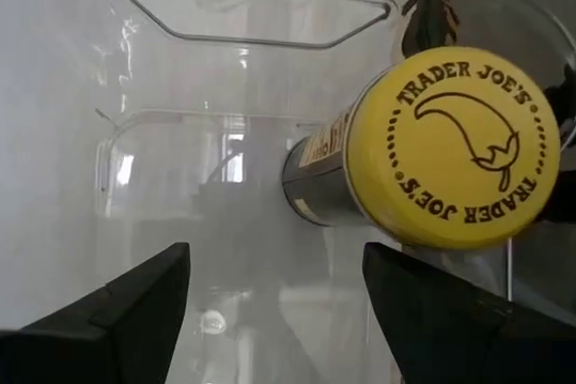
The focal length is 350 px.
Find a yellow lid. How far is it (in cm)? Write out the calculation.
Pixel: (453, 144)
Edges: (453, 47), (453, 247)
Size in the image = 247 - 47 = 200 px
Physical size ≈ 4.5 cm
Depth = focal length * physical size / size in the image = 350 * 4.5 / 200 = 7.9 cm
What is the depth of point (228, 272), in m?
0.186
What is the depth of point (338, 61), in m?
0.194
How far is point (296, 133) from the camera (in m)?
0.191
